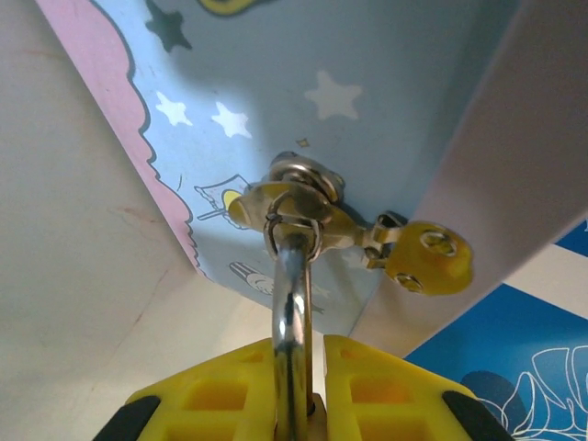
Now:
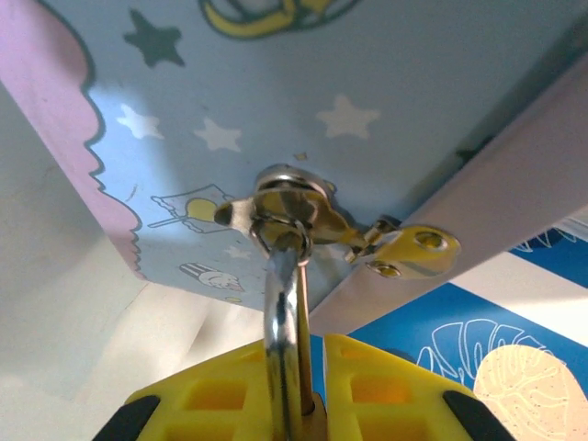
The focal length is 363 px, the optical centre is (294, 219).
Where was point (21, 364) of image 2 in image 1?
[195, 343]
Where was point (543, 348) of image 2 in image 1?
out of view
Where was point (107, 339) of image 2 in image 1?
[237, 336]
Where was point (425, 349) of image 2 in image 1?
[525, 374]
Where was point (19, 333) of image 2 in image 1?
[198, 320]
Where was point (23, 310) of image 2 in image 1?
[202, 304]
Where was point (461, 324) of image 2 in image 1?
[567, 350]
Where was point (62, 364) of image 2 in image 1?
[212, 350]
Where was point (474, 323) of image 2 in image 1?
[583, 350]
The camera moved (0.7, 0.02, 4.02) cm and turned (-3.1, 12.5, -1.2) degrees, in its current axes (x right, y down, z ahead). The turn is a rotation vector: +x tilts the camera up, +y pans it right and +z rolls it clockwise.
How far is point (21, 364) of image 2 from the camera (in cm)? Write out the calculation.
Match in image 1: (195, 343)
Lens distortion: small
With the camera's turn undone = (195, 343) rotated by (3.1, -12.5, 1.2) degrees = (103, 328)
Parallax in x = 103 - 21 = 82 px
Pixels from centre = 103 - 294 = -191 px
Depth = (focal length * move right - pixels from centre * move ahead) / parallax = (363 * 0.7 - (-191) * 4.02) / 82 = (254.1 - (-767.82)) / 82 = 1021.92 / 82 = 12.5 cm
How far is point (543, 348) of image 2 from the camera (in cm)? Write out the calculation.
Match in image 1: out of view, so can't triangulate
Depth by eye ≈ 64.4 cm
